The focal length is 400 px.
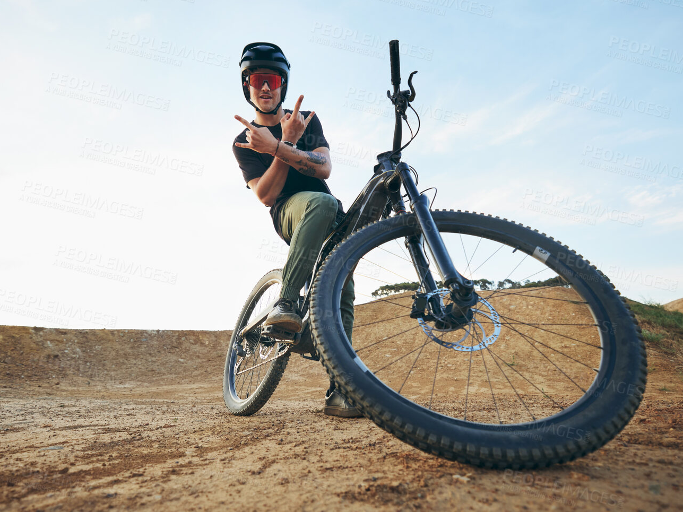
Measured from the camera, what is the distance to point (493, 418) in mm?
2497

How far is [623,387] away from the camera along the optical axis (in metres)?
1.47

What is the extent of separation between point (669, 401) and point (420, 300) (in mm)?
2649

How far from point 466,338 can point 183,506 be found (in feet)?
4.69

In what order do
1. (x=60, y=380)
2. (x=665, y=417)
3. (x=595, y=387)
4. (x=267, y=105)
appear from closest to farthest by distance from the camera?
1. (x=595, y=387)
2. (x=665, y=417)
3. (x=267, y=105)
4. (x=60, y=380)

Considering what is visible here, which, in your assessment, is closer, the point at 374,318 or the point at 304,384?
the point at 304,384

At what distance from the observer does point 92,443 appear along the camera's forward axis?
2068 millimetres

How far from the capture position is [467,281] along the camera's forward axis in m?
1.82

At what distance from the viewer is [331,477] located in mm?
1314

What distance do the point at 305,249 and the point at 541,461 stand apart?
1.62m

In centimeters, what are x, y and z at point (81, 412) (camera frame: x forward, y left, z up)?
(368, 253, -152)

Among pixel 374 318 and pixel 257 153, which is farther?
pixel 374 318

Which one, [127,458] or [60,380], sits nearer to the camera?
[127,458]

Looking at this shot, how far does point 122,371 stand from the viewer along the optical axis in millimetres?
9876

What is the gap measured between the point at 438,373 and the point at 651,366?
10.8ft

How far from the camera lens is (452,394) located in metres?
5.49

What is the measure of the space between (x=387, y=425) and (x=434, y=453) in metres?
0.17

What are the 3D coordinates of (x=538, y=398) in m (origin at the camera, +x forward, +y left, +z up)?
(3.94, -1.91, -1.40)

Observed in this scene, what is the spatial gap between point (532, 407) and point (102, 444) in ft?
9.78

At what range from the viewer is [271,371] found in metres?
2.97

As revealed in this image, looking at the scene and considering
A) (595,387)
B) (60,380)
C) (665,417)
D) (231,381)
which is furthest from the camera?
(60,380)

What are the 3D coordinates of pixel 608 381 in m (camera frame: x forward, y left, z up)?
(1.52, -0.99, -0.47)

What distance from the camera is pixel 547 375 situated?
6699mm
